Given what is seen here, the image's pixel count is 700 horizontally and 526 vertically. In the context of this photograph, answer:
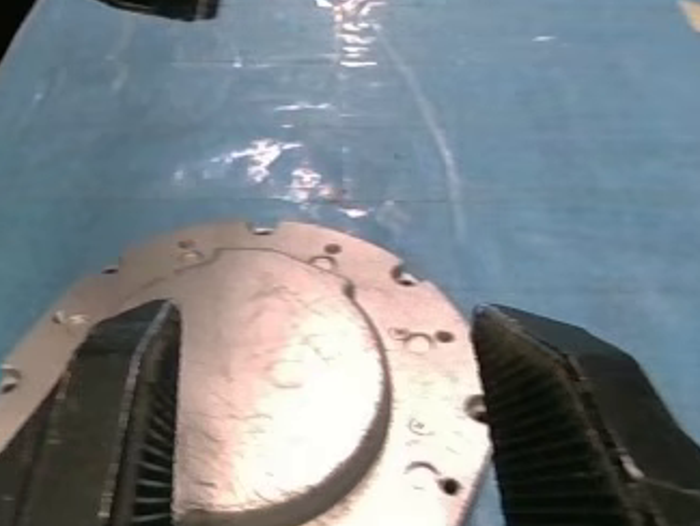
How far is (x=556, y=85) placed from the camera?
0.305m

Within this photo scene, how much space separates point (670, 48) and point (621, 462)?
0.289m

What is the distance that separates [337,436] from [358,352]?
0.71 inches

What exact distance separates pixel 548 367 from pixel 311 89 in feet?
0.736

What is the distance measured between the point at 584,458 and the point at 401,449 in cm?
7.7

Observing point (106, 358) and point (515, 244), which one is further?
point (515, 244)

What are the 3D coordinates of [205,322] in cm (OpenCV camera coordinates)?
(-2.7, 1.1, 16.0)

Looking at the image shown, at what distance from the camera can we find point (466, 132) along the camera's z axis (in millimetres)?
282

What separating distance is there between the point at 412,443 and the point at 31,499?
94 millimetres

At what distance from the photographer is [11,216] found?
23.9 centimetres

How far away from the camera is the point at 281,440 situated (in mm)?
141

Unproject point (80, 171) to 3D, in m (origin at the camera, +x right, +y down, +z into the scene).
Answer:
(-0.083, -0.028, 0.256)

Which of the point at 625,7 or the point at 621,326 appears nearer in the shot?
the point at 621,326

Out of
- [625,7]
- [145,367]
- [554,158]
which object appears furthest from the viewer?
[625,7]

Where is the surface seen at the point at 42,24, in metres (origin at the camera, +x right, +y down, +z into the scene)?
(-0.120, -0.093, 0.321)

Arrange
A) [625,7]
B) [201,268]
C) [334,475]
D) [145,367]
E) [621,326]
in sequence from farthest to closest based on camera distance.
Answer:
[625,7] → [621,326] → [201,268] → [334,475] → [145,367]

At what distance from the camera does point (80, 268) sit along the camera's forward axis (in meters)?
0.226

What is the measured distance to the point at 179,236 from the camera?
18.6 centimetres

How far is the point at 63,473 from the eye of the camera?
6.7 centimetres

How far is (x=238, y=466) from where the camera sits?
0.138 m

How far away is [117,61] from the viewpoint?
11.90 inches

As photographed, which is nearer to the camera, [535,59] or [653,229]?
[653,229]

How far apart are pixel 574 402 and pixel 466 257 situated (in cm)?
16.1
